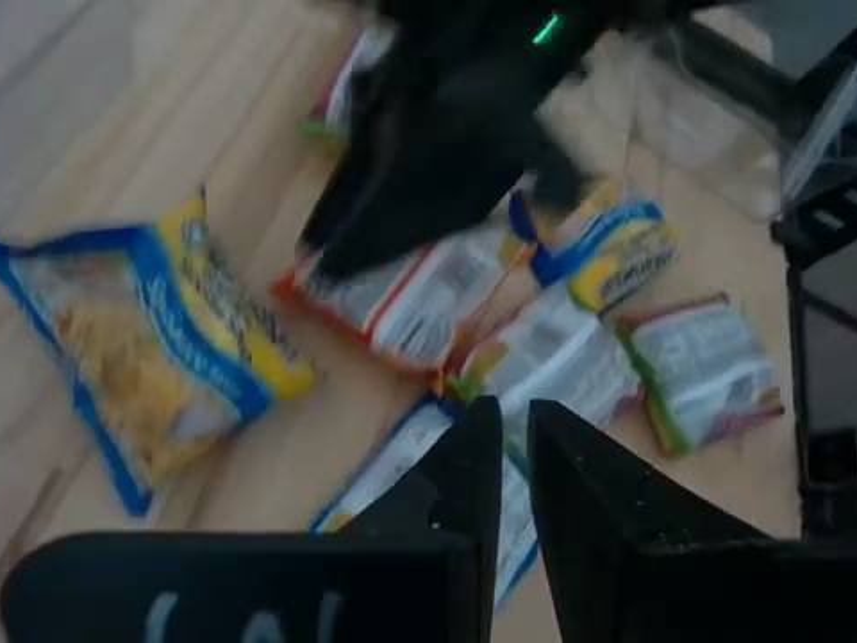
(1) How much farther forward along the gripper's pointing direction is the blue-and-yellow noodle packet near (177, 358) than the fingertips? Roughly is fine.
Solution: 17 cm
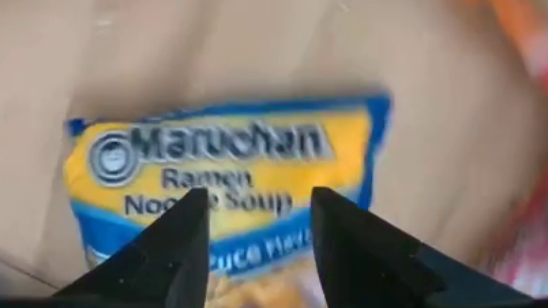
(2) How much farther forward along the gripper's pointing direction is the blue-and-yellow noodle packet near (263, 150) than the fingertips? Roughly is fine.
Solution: 7 cm
